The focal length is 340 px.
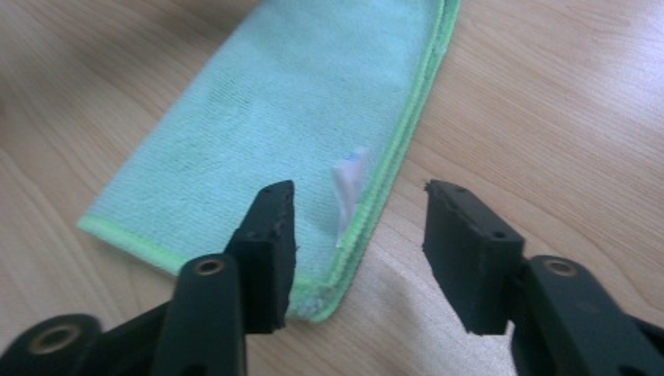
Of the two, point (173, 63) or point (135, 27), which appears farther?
point (135, 27)

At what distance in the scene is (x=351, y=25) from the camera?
207 millimetres

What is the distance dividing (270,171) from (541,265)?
0.409ft

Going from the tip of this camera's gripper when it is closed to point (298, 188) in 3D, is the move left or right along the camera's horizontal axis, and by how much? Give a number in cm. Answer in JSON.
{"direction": "left", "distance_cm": 2.4}

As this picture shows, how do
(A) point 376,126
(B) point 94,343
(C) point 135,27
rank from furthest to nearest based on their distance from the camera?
1. (C) point 135,27
2. (A) point 376,126
3. (B) point 94,343

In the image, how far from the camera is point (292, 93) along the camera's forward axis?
18.7 centimetres

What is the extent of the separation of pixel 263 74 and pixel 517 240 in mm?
165

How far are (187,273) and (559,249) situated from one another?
14.6cm

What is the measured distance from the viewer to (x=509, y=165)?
0.163 meters

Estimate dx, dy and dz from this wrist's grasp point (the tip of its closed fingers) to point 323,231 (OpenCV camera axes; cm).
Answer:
(-1.2, 1.2, 3.5)

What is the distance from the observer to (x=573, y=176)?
6.24 inches

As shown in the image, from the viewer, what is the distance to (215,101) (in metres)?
0.187

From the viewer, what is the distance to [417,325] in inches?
5.19

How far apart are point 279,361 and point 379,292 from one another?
47 millimetres

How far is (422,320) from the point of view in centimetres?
13.2

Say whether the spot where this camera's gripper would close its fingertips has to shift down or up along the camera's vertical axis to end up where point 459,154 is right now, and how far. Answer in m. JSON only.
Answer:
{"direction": "up", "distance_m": 0.023}

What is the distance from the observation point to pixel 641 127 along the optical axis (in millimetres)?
169

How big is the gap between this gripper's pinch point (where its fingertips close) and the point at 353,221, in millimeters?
38

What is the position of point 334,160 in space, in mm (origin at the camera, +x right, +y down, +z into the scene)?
(1, -13, 168)

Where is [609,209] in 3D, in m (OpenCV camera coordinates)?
(0.124, 0.010, 0.150)

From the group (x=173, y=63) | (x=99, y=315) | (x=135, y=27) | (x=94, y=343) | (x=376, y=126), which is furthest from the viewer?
(x=135, y=27)

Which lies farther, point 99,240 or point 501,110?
point 501,110

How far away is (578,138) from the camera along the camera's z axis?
168mm

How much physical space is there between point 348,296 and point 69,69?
0.223m

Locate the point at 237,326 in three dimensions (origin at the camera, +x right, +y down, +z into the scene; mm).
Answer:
(-15, 22, 54)

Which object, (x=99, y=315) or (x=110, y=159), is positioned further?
(x=110, y=159)

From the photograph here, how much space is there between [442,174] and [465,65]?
7.8cm
